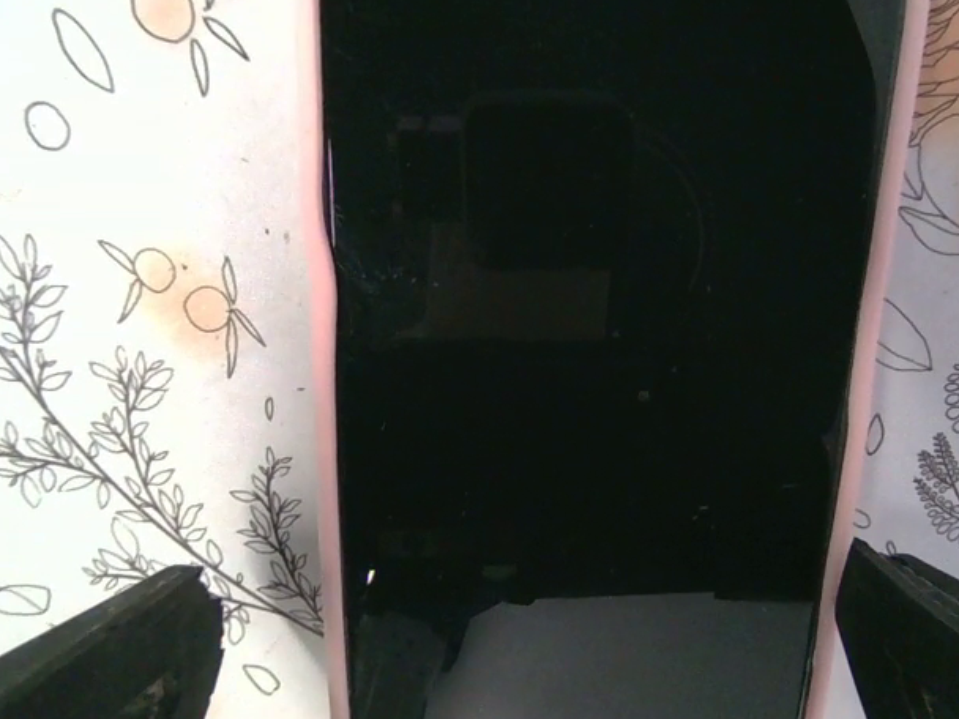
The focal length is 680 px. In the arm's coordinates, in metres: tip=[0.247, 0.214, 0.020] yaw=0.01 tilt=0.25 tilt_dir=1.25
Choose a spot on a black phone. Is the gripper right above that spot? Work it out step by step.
Black phone: at (608, 131)
Where the gripper would land: (537, 555)
Error right in the picture ~ 0.011 m
Error up in the picture ~ 0.064 m
Picture right, in the arm's axes = (cos(yaw), sin(yaw)) = (cos(0.01), sin(0.01)) = (1.000, 0.010)
Picture up, in the arm's axes = (-sin(yaw), cos(yaw)) = (-0.010, 1.000)
Move = error right * picture right + error up * picture up = 0.011 * (1.000, 0.010) + 0.064 * (-0.010, 1.000) = (0.010, 0.064) m
Goal = tip + move = (0.247, 0.214) + (0.010, 0.064) = (0.257, 0.278) m
Length of the move = sqrt(0.010**2 + 0.064**2) = 0.065 m
Lined up (within 0.02 m)? 0.065 >= 0.02, so no
